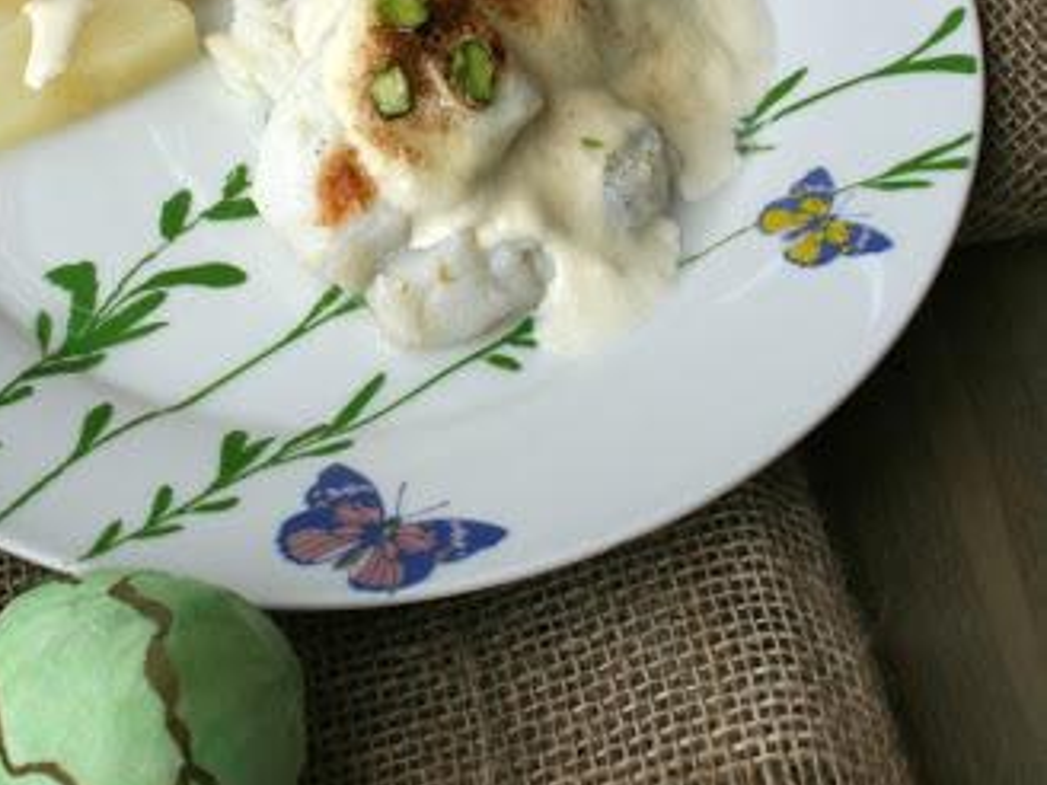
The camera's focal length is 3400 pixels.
(1) The white sauce on fish at [544, 129] — depth in cm?
Solution: 67.8
